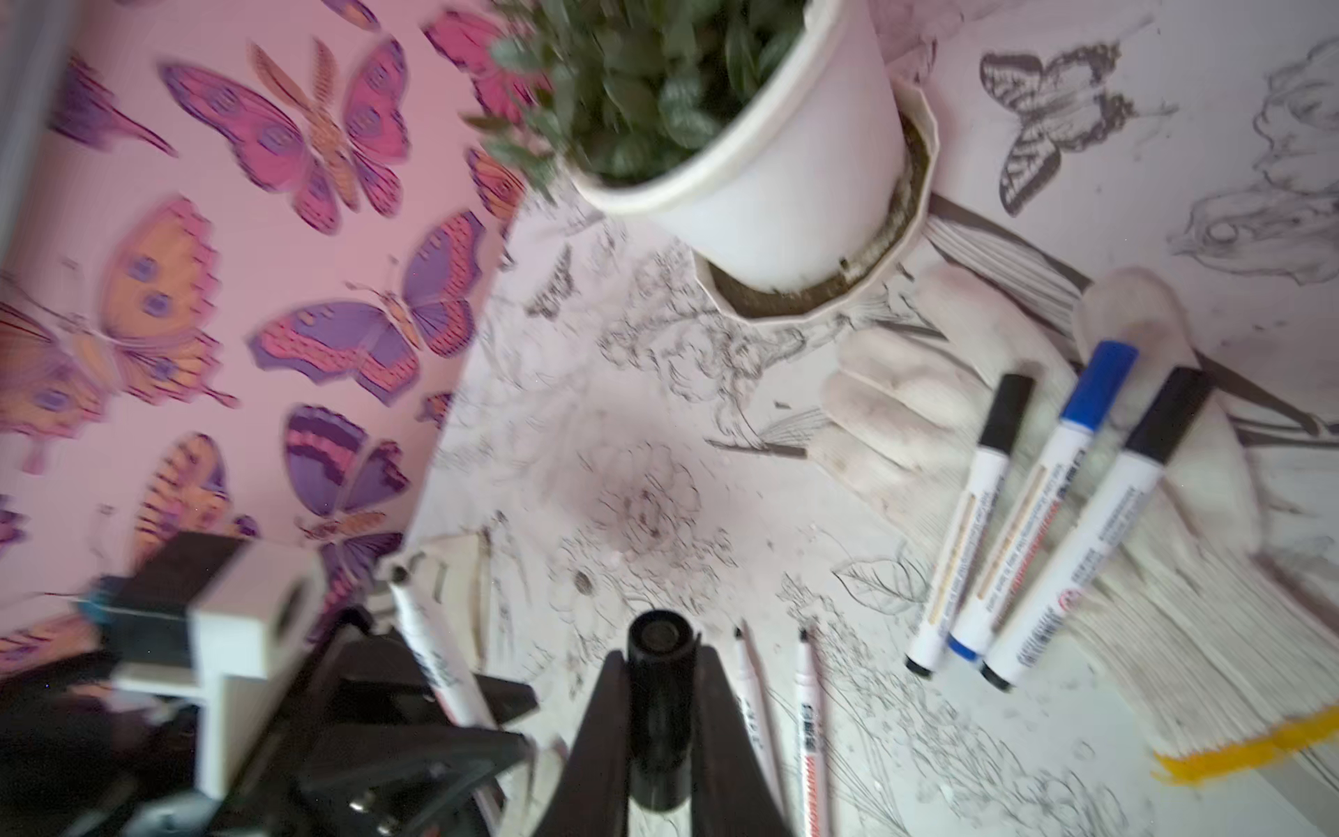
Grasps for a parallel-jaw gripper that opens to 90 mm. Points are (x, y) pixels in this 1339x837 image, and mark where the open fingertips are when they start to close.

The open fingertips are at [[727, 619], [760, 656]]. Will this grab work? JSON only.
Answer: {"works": false, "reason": "slips"}

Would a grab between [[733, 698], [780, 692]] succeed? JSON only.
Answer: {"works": true}

